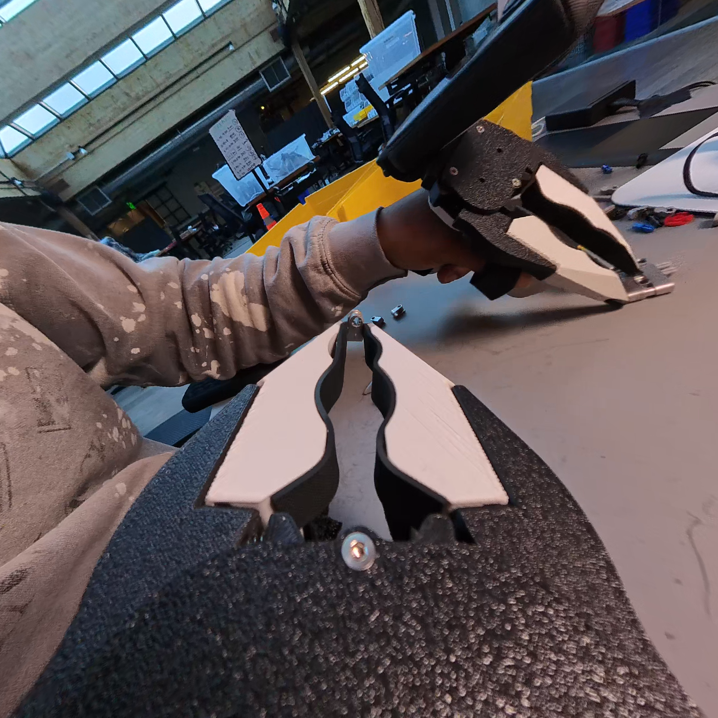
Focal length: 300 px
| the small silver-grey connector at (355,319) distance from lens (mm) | 144 |
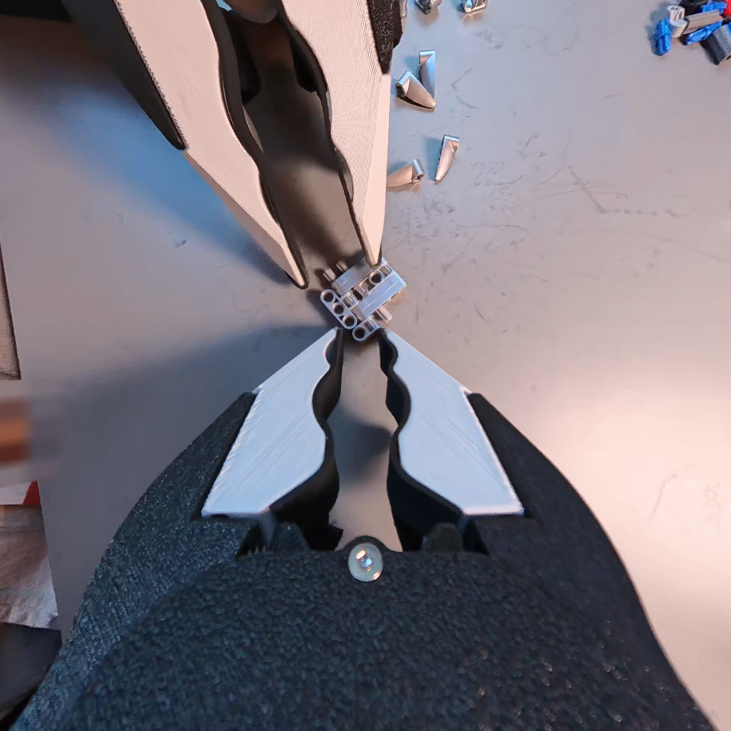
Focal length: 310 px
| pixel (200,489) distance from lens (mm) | 67 |
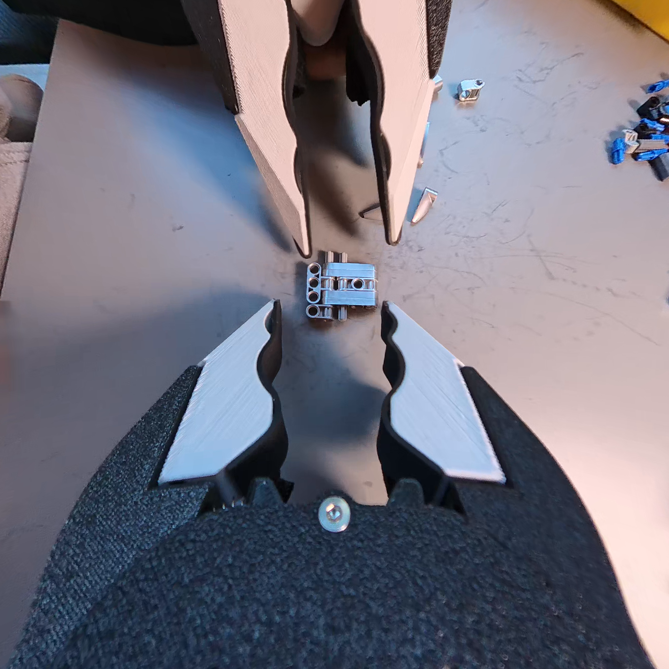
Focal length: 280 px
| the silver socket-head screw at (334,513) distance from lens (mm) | 56 |
